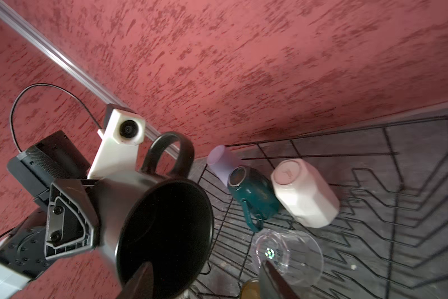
gap fingertips the black mug at [167, 238]: 91 mm.
the dish rack at [385, 291] side relative to gripper (left/right): Right.
gripper advance needed to reach the dish rack at [385, 291]: 98 mm.
the dark teal cup at [250, 187] distance from lens: 378 mm.
